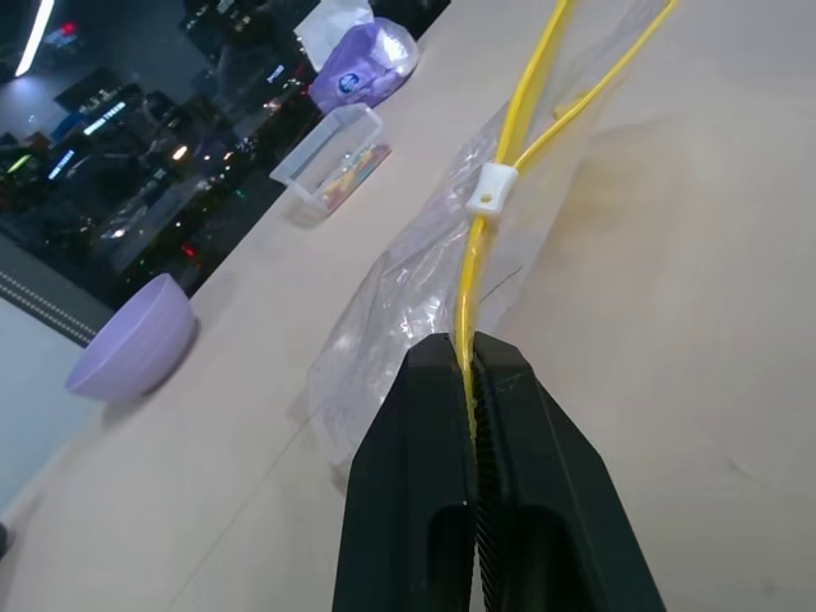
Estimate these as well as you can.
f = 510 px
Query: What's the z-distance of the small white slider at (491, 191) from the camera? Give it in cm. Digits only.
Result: 9.3
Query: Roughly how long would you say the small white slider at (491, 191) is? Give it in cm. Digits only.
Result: 1.1
